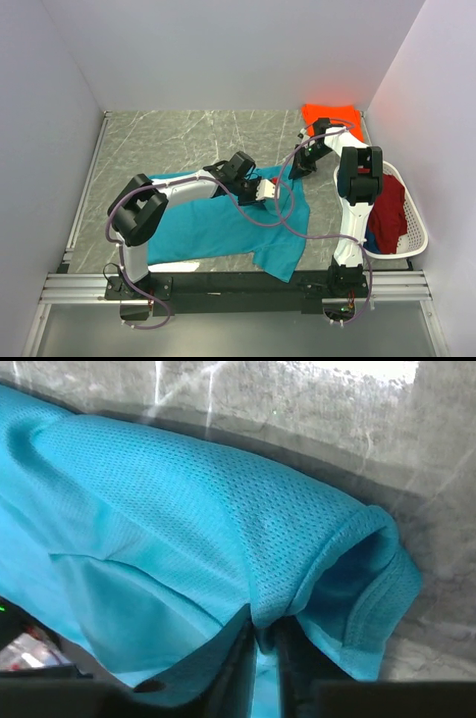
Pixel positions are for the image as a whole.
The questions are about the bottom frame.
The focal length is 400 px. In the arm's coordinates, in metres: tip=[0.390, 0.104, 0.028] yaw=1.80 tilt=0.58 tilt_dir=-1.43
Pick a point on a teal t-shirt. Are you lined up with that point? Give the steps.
Teal t-shirt: pixel (179, 505)
Where the gripper would land: (283, 591)
Error right in the picture ≈ -0.032 m
Error up in the picture ≈ 0.037 m
Picture right, in the arm's axes = (cos(yaw), sin(yaw)) = (cos(1.80), sin(1.80)) = (-0.227, 0.974)
Picture up, in the arm's axes = (-sin(yaw), cos(yaw)) = (-0.974, -0.227)
Move = error right * picture right + error up * picture up = -0.032 * (-0.227, 0.974) + 0.037 * (-0.974, -0.227) = (-0.029, -0.040) m
Target = tip + move = (0.390, 0.104) + (-0.029, -0.040) = (0.361, 0.064) m
Distance to move = sqrt((-0.029)^2 + (-0.040)^2) = 0.049 m
Lined up (within 0.02 m)? 0.049 >= 0.02, so no
